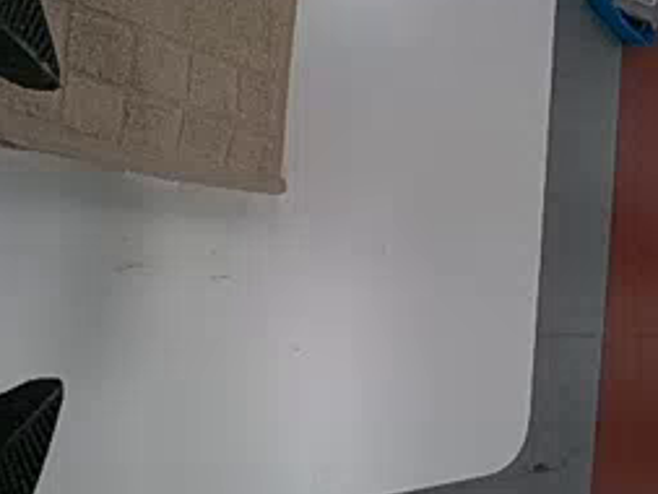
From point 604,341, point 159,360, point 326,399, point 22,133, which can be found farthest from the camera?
point 604,341

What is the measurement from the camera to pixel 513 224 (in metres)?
0.44

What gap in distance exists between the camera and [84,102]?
243 millimetres

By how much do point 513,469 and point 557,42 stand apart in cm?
134.3

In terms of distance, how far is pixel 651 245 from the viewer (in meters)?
2.20

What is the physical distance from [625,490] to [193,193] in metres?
2.36

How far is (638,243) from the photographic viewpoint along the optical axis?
7.044 feet

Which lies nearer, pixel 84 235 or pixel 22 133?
pixel 22 133

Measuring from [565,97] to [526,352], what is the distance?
5.376 feet

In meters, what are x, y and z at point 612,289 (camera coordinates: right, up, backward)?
(0.990, -0.149, -2.060)

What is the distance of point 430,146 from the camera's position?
15.33 inches

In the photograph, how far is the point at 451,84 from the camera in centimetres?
39.9

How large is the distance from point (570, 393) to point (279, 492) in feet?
6.03

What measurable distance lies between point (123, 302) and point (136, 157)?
7.3 centimetres

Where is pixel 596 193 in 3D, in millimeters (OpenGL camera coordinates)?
(908, 183, -1987)

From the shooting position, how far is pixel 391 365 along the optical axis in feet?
1.24

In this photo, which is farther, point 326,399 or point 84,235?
point 326,399

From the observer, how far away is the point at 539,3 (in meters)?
0.45

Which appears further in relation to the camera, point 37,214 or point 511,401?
point 511,401

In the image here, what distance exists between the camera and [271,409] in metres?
0.33

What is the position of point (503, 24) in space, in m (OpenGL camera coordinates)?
(0.129, 0.166, -0.426)

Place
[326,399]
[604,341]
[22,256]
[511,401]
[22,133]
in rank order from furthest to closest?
[604,341], [511,401], [326,399], [22,256], [22,133]

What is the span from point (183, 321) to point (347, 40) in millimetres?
195
